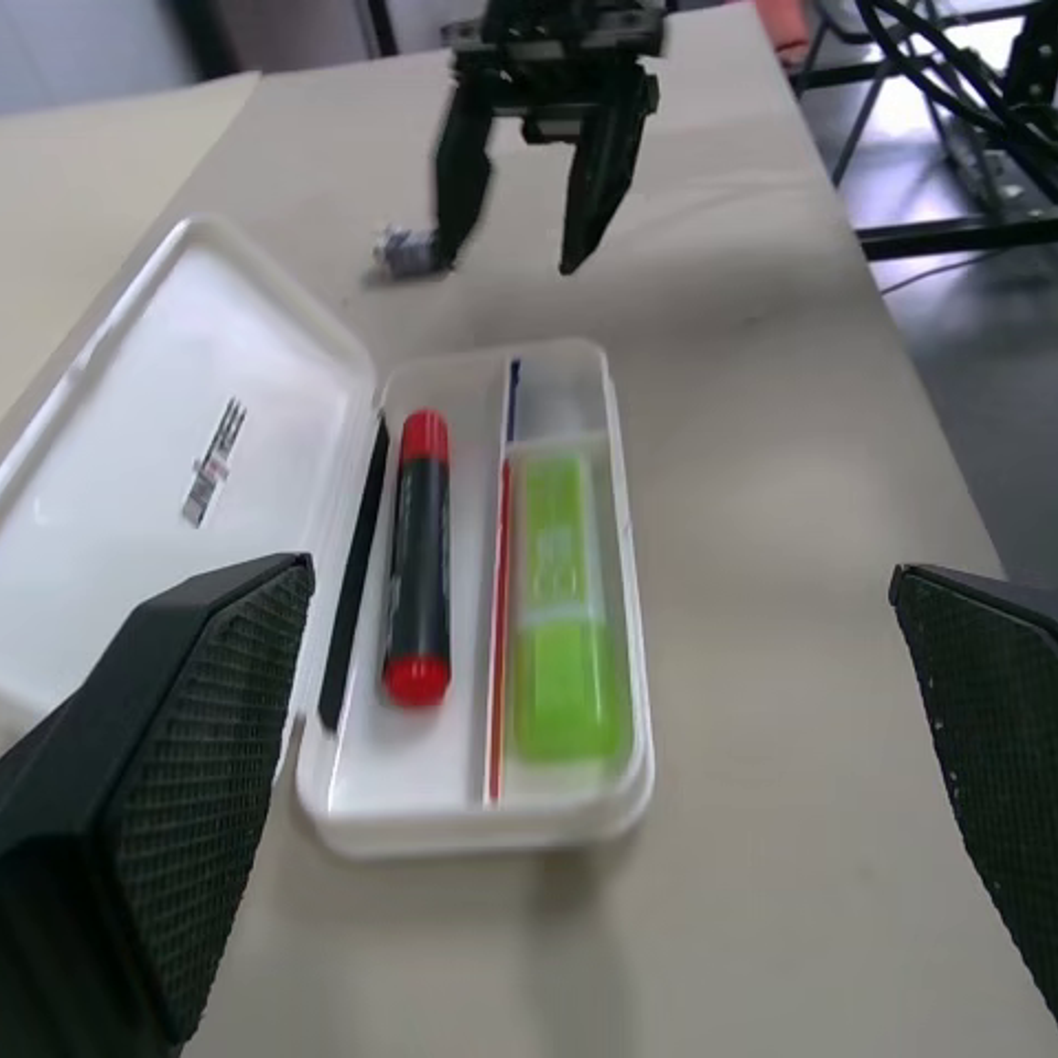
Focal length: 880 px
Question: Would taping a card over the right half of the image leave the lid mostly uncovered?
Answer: yes

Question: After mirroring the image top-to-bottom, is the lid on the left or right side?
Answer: left

